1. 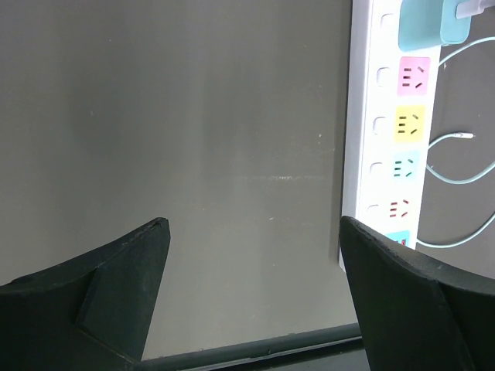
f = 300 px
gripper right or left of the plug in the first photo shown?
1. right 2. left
2
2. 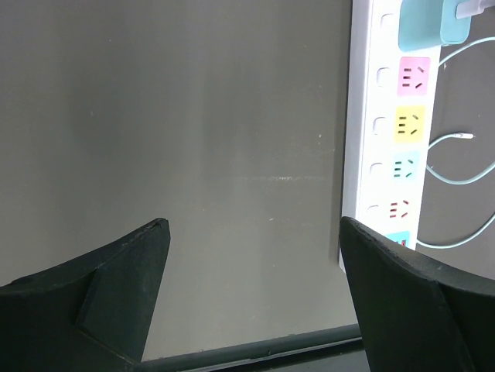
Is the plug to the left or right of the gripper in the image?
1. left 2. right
2
